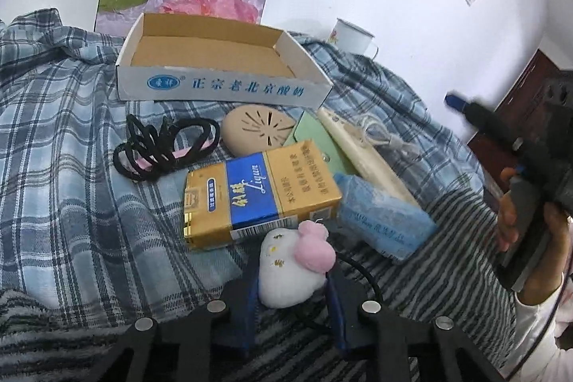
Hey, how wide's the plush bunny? ~0.032 meters.
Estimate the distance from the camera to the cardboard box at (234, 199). ~0.131 meters.
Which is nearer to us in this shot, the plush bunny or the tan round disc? The plush bunny.
